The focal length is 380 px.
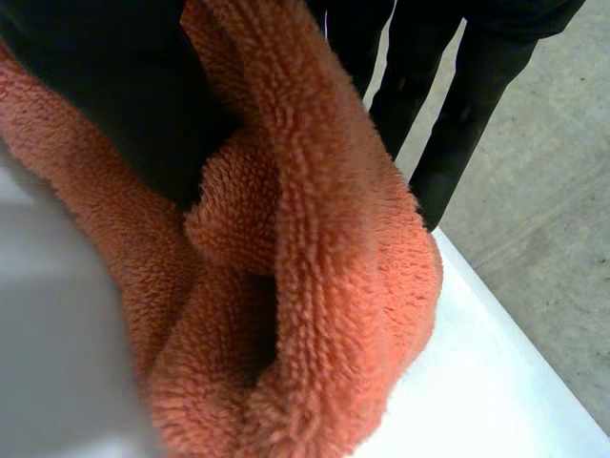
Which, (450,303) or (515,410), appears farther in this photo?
(450,303)

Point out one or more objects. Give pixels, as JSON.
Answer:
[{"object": "fleecy cloth", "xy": [315, 286]}, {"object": "table", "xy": [495, 382]}]

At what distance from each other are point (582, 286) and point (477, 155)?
268 millimetres

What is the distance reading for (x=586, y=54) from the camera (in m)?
0.591

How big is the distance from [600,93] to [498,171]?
0.585ft

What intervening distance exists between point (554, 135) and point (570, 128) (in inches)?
0.92

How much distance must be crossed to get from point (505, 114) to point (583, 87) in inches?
4.43

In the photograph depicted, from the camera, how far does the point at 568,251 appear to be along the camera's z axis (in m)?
0.570

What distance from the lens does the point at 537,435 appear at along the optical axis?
0.926ft

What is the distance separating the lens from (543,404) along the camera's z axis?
364 millimetres

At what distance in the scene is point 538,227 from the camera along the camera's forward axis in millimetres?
597

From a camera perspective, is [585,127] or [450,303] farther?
[585,127]

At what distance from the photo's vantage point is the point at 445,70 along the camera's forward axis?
0.719 metres

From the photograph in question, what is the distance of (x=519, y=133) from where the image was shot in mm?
632

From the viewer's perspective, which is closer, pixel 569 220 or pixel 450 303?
pixel 450 303

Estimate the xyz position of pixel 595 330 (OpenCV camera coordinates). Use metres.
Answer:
(0.425, 0.152, 0.538)

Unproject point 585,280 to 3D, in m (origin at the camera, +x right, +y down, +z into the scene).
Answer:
(0.422, 0.081, 0.552)

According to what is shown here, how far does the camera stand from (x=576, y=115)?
588 mm
